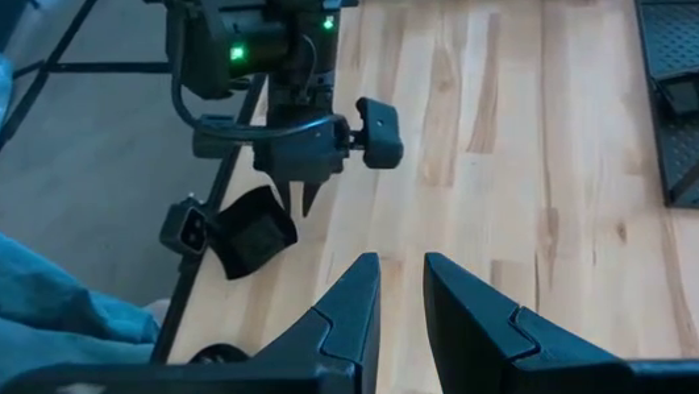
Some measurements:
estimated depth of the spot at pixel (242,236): 47.7 cm.
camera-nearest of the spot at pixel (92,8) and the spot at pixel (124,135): The spot at pixel (124,135).
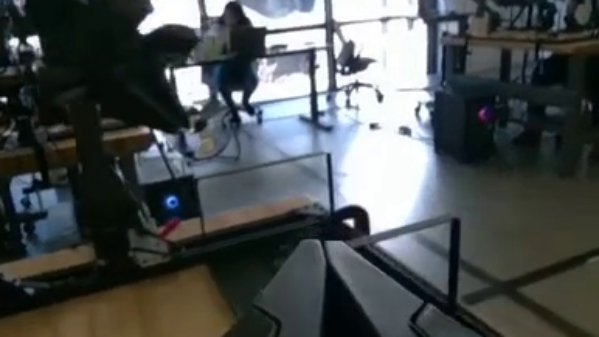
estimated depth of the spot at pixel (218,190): 357.8 cm.
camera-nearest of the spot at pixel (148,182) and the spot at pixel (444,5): The spot at pixel (148,182).
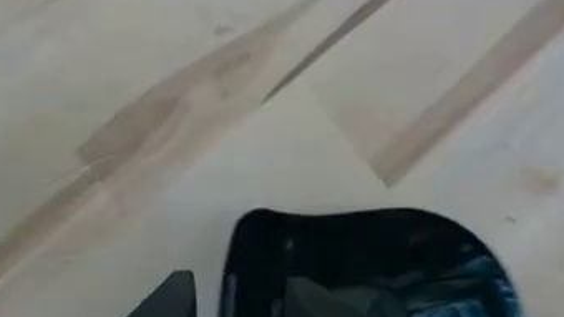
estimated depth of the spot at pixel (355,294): 13.6 cm.
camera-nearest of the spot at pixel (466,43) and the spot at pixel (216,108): The spot at pixel (216,108).
